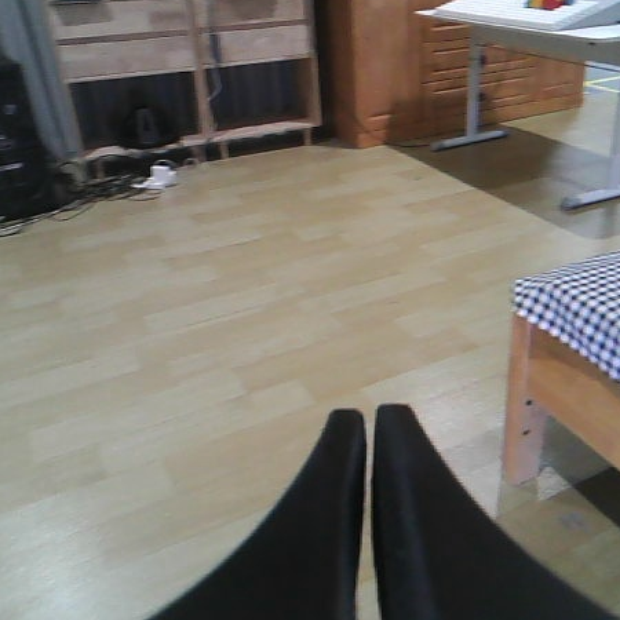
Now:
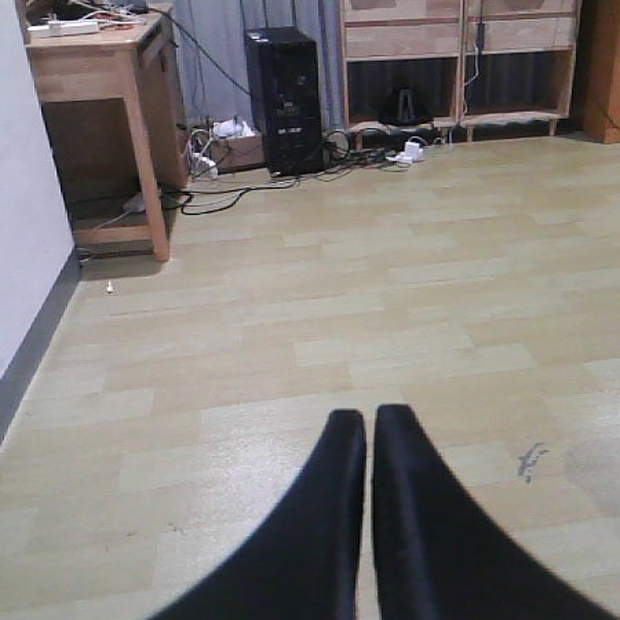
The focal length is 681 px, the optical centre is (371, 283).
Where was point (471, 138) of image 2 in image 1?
[227, 154]
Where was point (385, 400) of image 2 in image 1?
[147, 481]
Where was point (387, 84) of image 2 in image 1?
[124, 104]
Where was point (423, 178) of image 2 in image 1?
[177, 204]
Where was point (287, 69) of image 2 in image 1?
out of view
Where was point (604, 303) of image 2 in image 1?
[374, 319]
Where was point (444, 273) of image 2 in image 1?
[207, 312]
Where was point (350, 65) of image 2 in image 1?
[73, 86]
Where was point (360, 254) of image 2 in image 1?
[108, 304]
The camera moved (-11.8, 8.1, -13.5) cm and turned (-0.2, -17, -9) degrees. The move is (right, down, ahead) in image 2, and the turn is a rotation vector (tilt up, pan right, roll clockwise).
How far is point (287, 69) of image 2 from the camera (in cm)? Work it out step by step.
Match in image 1: out of view, so can't triangulate
Depth by eye ≈ 290.3 cm
